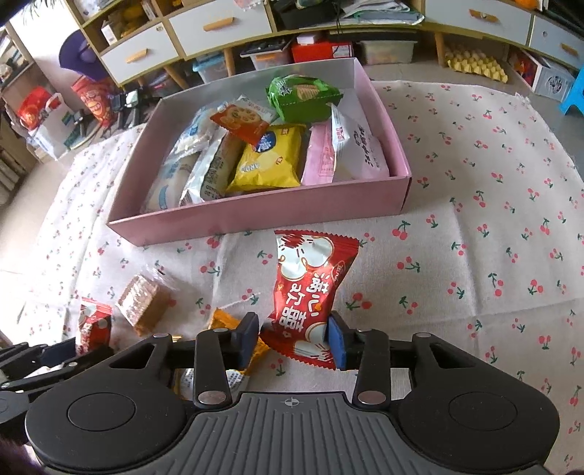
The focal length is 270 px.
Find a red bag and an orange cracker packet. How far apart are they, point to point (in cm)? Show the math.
Red bag: pixel (315, 262), depth ≈ 13.9 cm
Orange cracker packet: pixel (246, 119), depth ≈ 22.8 cm
Difference across the image ≈ 13.8 cm
Depth difference = 22.8 − 13.9 = 8.9 cm
Straight-line distance = √(difference across the image² + depth difference²) = √(13.8² + 8.9²) = 16.4 cm
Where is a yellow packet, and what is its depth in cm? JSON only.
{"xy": [266, 165], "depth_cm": 21.1}
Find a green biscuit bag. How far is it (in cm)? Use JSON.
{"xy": [301, 99], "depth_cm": 19.8}
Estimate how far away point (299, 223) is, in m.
0.213
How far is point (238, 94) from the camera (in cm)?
29.0
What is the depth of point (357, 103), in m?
0.271
